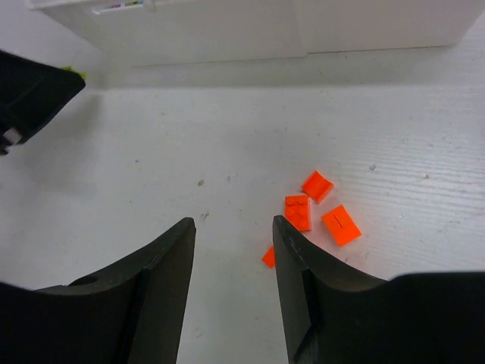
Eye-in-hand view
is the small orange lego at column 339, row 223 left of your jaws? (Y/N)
N.

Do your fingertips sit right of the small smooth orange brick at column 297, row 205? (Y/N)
N.

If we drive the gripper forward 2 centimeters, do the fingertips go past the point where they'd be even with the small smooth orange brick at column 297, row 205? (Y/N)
N.

